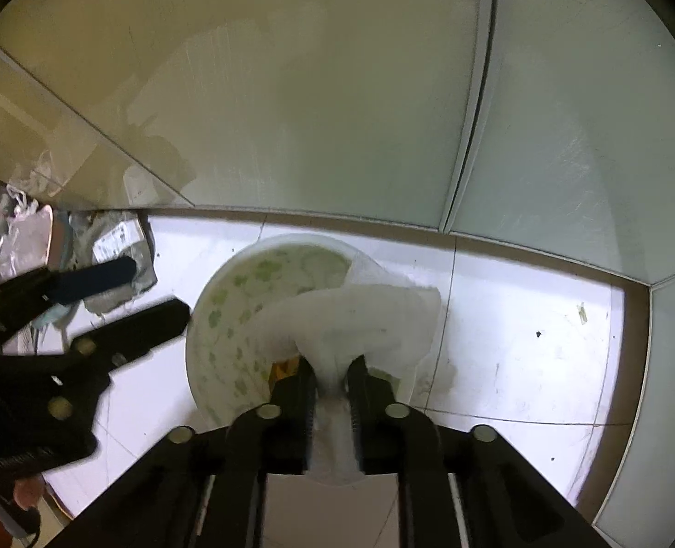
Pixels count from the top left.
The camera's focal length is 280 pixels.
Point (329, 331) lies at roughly 11.4cm from the camera.
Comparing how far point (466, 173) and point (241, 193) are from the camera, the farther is point (241, 193).
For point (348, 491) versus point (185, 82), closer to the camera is point (185, 82).
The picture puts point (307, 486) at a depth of 29.7cm.
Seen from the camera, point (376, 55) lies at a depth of 9.3cm.
